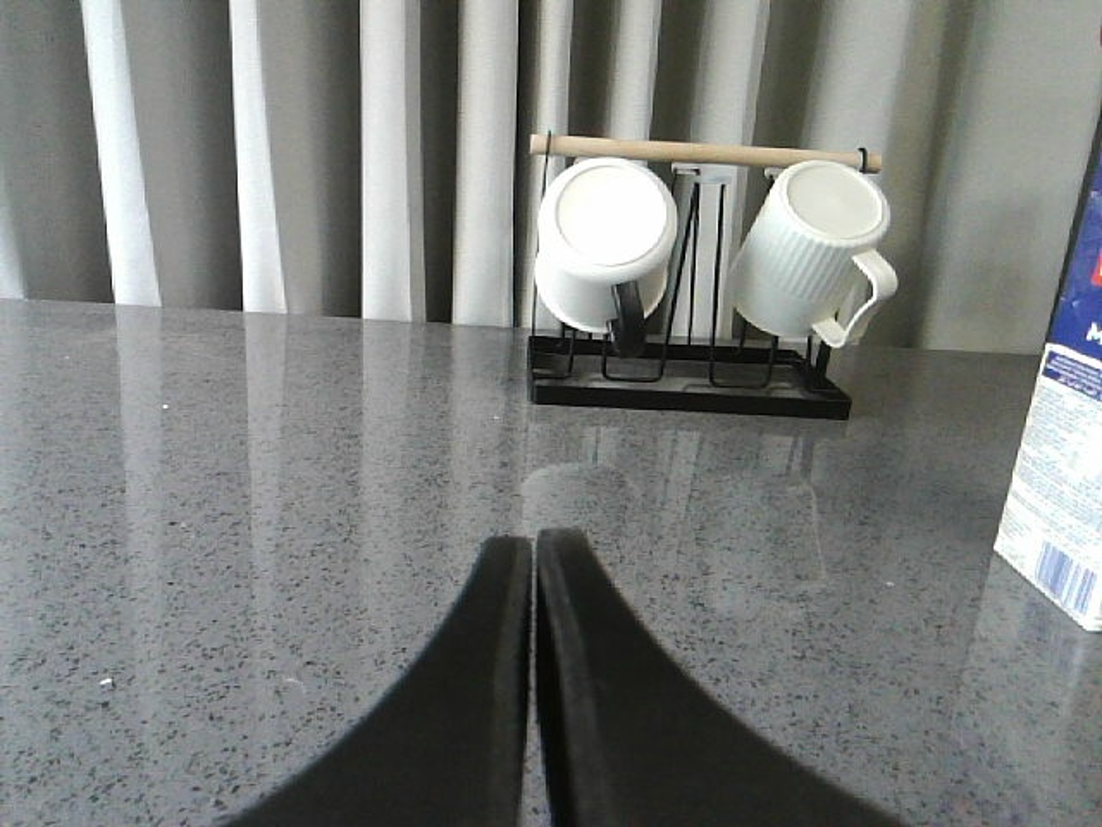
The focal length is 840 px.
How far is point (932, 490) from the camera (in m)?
0.487
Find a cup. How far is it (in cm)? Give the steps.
Location: (820, 224)
Edges: (785, 334), (864, 176)
Span in the image = √((864 - 785)² + (334 - 176)²) = 177 px
Physical span ≈ 11.5 cm
Distance from the camera = focal length · physical span / span in the image = 840 · 11.5 / 177 = 54.6 cm
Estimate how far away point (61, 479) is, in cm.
42.4
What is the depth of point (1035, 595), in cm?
38.5
